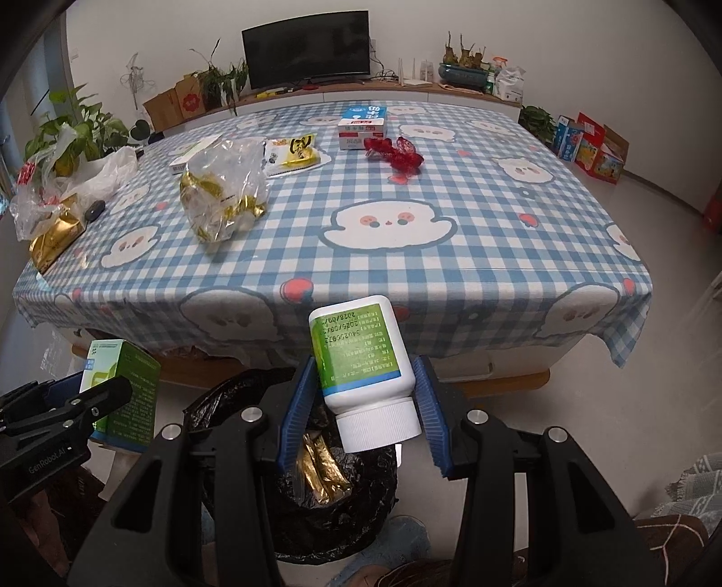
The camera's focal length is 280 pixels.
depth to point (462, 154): 36.4 cm
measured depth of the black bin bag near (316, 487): 45.9 cm
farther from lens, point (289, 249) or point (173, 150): point (173, 150)
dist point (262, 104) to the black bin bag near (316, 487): 174.1 cm
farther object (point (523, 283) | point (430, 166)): point (430, 166)
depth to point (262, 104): 124.1 cm
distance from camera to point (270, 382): 37.2 cm
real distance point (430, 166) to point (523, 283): 20.6 cm
